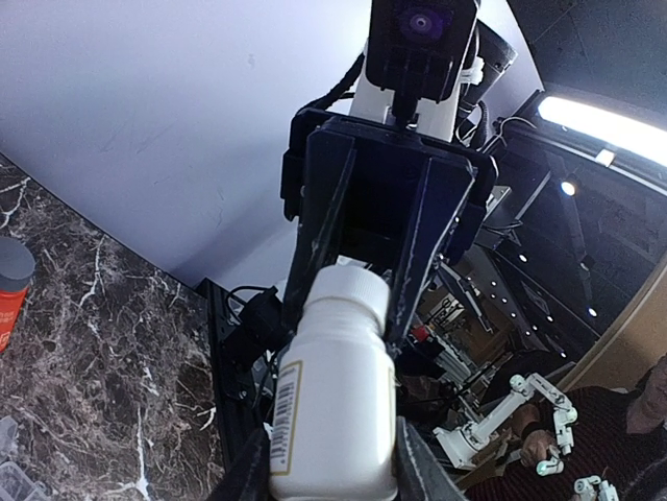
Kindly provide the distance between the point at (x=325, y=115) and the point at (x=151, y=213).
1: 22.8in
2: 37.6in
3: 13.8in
1
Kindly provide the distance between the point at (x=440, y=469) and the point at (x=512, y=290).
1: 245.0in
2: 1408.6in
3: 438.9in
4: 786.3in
1
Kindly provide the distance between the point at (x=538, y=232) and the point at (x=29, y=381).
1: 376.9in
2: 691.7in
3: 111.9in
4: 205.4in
4
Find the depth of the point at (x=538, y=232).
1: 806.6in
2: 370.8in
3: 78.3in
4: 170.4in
4
